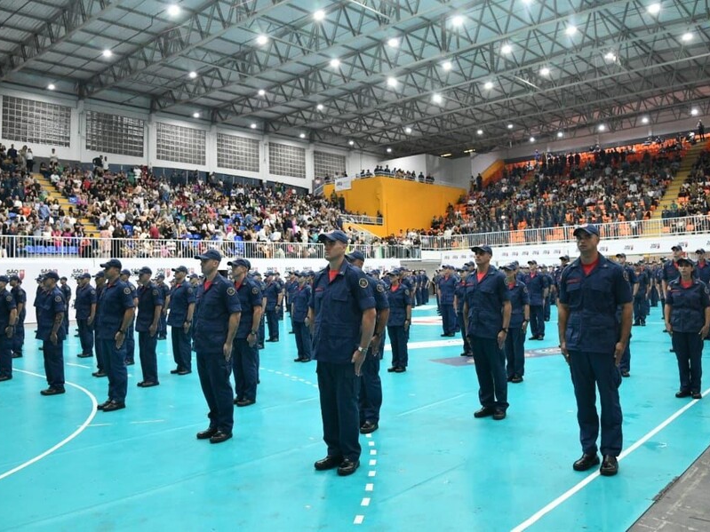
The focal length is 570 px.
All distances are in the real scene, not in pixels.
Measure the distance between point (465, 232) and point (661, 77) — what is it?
41.7ft

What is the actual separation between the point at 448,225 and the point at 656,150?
13.6 m

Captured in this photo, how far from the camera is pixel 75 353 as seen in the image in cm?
1252

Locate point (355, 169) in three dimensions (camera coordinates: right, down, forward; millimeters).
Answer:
(-9, -7084, 41661)

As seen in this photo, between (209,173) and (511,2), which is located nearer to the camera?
(511,2)

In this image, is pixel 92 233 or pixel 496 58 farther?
pixel 496 58

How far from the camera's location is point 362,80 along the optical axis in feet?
81.4

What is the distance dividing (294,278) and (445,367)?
6.71 m

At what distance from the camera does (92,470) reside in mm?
4835

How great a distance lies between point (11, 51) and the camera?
23.5 metres

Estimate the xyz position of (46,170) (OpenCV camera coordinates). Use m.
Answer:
(-13.75, -4.28, 25.18)

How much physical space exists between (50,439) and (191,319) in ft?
11.7

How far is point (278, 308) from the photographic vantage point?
14633 mm

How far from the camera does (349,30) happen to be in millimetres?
21796

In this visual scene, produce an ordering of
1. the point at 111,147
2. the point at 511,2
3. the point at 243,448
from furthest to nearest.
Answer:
the point at 111,147
the point at 511,2
the point at 243,448

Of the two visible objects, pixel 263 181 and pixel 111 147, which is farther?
pixel 263 181

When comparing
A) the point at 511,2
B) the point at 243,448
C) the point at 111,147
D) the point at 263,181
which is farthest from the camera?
the point at 263,181

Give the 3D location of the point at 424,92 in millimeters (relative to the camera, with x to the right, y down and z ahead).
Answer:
(3203, -8023, 26431)

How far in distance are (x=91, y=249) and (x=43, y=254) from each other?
1.53 metres

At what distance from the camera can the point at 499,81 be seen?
94.6 feet

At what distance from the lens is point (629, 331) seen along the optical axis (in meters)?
4.56

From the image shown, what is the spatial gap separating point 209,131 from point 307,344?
80.8 feet

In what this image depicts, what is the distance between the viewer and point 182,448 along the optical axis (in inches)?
213
